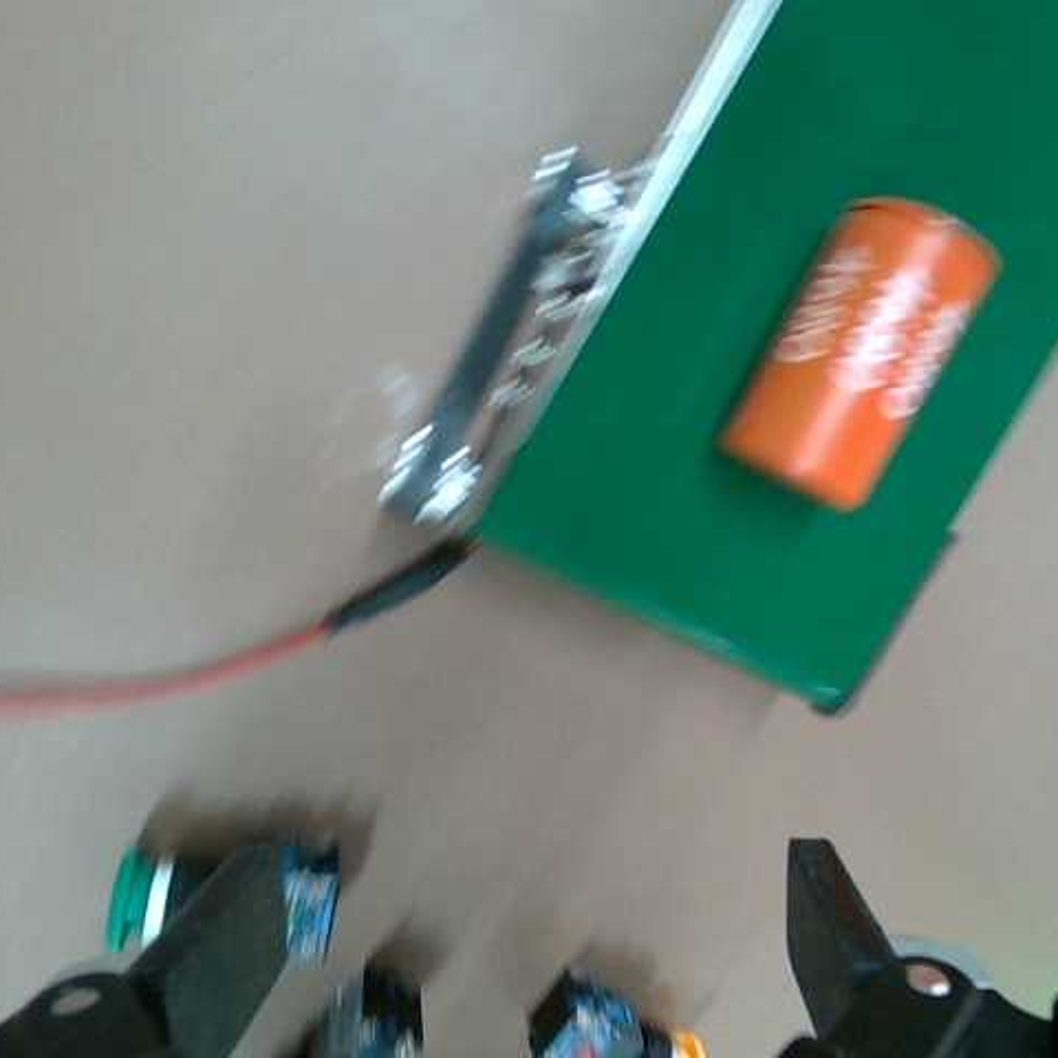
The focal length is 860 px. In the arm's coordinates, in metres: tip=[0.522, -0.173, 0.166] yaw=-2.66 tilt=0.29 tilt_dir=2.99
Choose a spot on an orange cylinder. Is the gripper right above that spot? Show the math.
Orange cylinder: pixel (900, 281)
Spot straight below the gripper: (460, 586)
Offset right in the picture ≈ 0.126 m
Offset up in the picture ≈ 0.109 m
Picture right, in the arm's axes = (cos(yaw), sin(yaw)) = (cos(-2.66), sin(-2.66)) = (-0.886, -0.463)
Picture up, in the arm's axes = (-sin(yaw), cos(yaw)) = (0.463, -0.886)
Move = offset right × picture right + offset up × picture up = 0.126 × (-0.886, -0.463) + 0.109 × (0.463, -0.886) = (-0.061, -0.155) m
Goal = tip + move = (0.522, -0.173) + (-0.061, -0.155) = (0.461, -0.328) m
Distance to move = √((-0.061)² + (-0.155)²) = 0.167 m
Lined up (within 0.02 m)? 0.167 ≥ 0.02, so no
